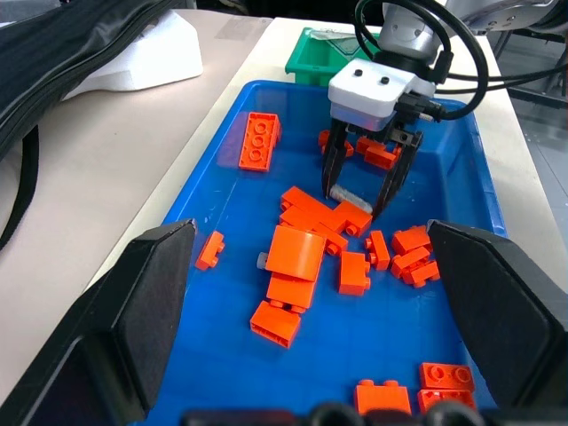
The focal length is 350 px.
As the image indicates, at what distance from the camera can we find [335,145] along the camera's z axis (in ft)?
0.953

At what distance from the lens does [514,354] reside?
0.065m

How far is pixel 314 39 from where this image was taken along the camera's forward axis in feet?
1.442

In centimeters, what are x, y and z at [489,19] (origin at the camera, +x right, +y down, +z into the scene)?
(15.1, -14.4, 25.4)

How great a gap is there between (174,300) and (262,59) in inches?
20.56

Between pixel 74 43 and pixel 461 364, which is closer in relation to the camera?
pixel 461 364

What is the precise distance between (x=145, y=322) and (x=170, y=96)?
1.467ft

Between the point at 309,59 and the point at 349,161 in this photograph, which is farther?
the point at 309,59

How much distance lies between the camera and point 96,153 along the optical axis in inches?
14.77

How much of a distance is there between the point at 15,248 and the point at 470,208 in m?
0.372

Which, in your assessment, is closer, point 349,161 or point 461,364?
point 461,364

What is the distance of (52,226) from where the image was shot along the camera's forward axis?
0.306 meters

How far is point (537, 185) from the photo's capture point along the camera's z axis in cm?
34.2

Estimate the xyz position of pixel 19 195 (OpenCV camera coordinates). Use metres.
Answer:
(-0.251, -0.019, 0.324)

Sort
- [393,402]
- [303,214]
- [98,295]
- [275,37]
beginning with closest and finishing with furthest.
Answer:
[98,295] → [393,402] → [303,214] → [275,37]

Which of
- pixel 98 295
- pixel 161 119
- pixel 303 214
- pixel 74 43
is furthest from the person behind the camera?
pixel 161 119

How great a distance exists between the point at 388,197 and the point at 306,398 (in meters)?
0.160

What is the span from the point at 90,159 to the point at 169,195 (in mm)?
115

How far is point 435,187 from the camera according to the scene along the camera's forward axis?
0.329 metres

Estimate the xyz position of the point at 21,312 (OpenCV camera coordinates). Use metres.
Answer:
(-0.192, 0.071, 0.251)

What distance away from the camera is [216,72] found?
1.659 feet

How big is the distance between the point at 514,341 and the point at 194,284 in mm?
228

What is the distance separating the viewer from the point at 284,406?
209mm
